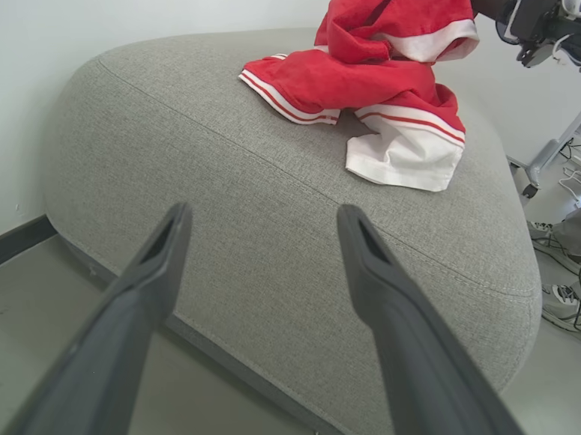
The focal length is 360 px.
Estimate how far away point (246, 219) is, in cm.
34.0
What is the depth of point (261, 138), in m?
0.348
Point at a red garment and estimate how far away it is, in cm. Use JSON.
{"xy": [374, 82], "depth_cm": 32.4}
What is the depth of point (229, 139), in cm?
34.6
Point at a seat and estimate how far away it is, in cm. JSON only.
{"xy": [247, 230], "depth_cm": 34.2}
